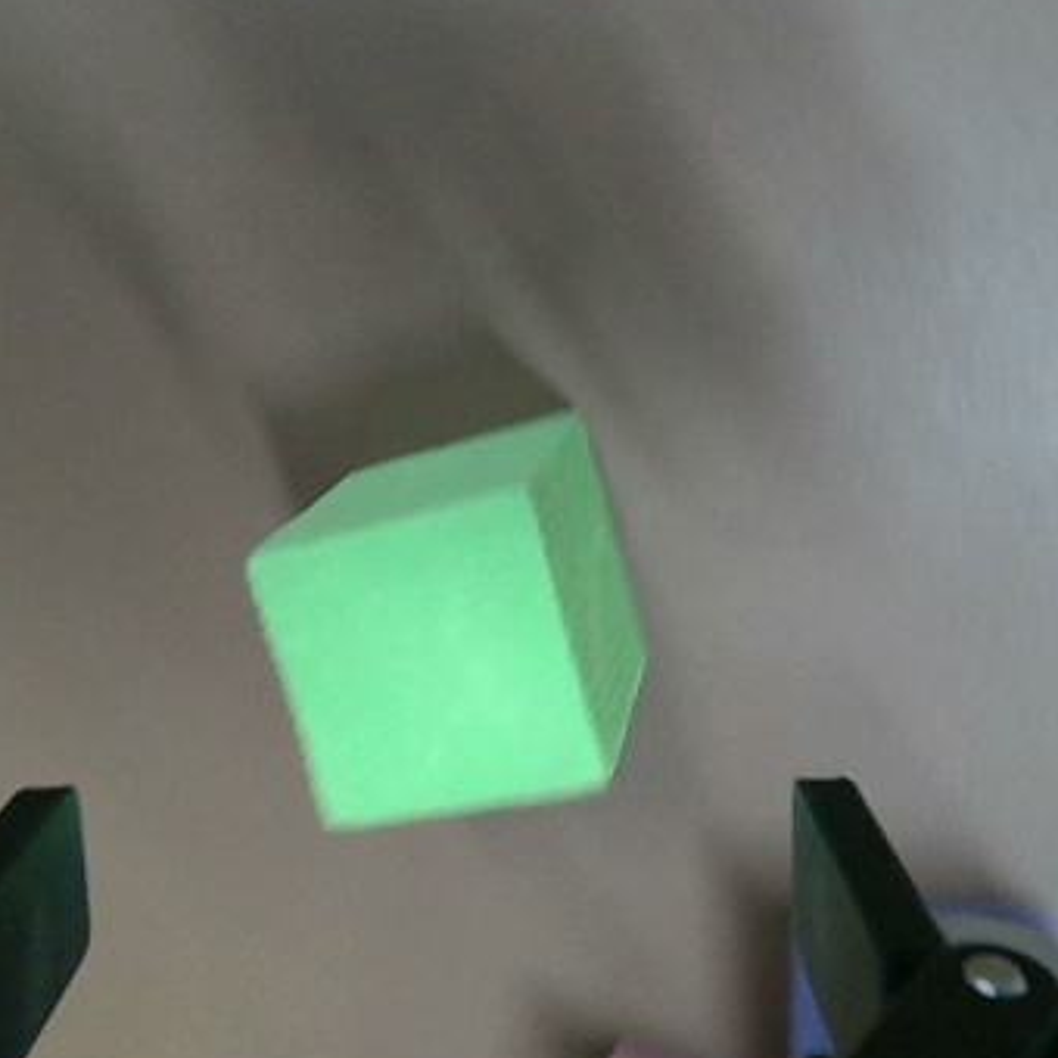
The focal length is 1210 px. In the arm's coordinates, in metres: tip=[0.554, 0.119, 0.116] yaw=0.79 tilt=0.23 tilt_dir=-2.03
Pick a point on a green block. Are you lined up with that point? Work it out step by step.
Green block: at (446, 620)
Where the gripper would land: (527, 630)
Error right in the image ≈ -0.015 m
Error up in the image ≈ 0.001 m
Image right, in the arm's axes = (cos(yaw), sin(yaw)) = (cos(0.79), sin(0.79)) = (0.704, 0.710)
Image up, in the arm's axes = (-sin(yaw), cos(yaw)) = (-0.710, 0.704)
Move = error right × image right + error up × image up = -0.015 × (0.704, 0.710) + 0.001 × (-0.710, 0.704) = (-0.011, -0.010) m
New position = tip + move = (0.554, 0.119) + (-0.011, -0.010) = (0.543, 0.109) m
Distance to move = √((-0.011)² + (-0.010)²) = 0.015 m
Lined up (within 0.02 m)? 0.015 < 0.02, so yes
